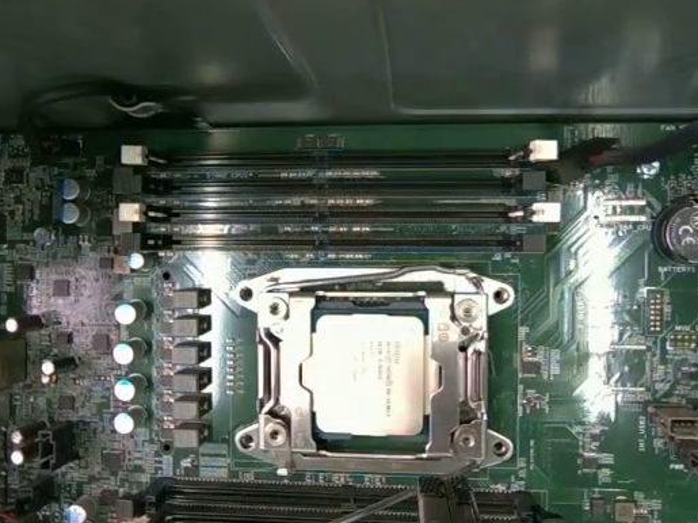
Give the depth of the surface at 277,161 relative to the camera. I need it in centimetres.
20.0
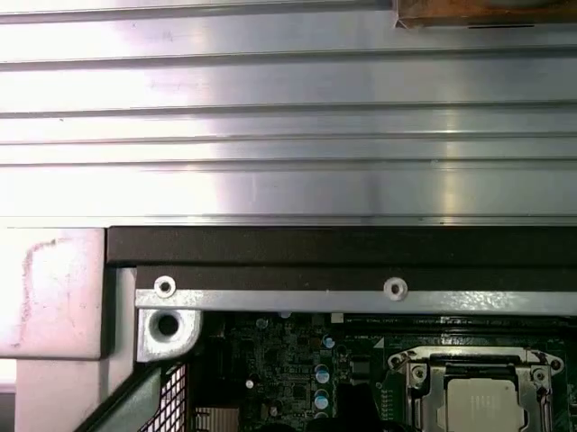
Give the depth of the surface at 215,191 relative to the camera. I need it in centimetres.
26.4
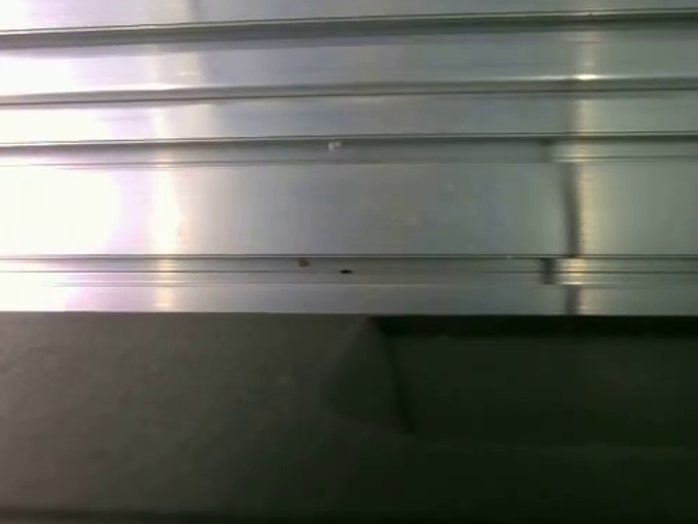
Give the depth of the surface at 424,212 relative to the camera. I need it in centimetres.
20.3
